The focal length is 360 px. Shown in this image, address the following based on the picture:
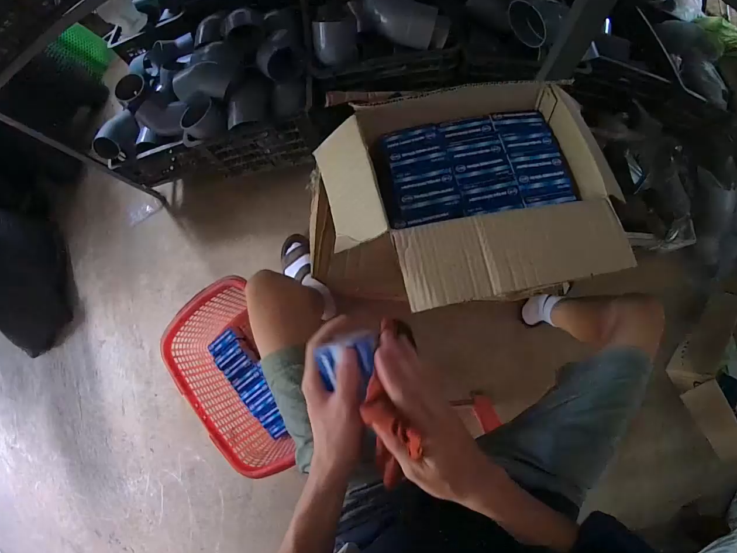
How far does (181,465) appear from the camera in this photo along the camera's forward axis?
0.958 m

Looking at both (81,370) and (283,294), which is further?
(81,370)

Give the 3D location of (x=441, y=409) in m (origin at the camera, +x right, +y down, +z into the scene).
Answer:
(0.066, 0.116, 0.298)

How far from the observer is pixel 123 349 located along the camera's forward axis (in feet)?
3.423

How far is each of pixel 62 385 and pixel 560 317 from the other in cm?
184.8

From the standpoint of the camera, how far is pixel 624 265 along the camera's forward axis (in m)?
0.399

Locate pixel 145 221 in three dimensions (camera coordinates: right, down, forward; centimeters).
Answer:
(-79.9, -21.6, 110.9)

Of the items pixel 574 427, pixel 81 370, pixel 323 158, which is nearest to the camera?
pixel 574 427

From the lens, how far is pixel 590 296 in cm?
66.2

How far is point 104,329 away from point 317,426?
3.923 ft

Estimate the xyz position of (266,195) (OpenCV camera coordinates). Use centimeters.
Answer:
(-32.5, -26.5, 110.5)

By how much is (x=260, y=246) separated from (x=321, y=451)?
857 mm

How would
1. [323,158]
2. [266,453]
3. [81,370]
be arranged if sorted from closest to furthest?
[323,158] → [266,453] → [81,370]

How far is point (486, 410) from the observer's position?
2.537ft

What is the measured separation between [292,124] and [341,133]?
291 mm

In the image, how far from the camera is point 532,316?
87.6 centimetres

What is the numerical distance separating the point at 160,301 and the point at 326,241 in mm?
724

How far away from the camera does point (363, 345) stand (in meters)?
0.320

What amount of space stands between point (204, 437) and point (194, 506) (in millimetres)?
271

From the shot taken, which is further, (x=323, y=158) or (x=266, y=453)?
(x=266, y=453)

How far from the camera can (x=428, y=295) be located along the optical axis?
43.9 centimetres

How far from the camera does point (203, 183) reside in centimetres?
111.5

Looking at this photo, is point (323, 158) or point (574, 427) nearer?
point (574, 427)
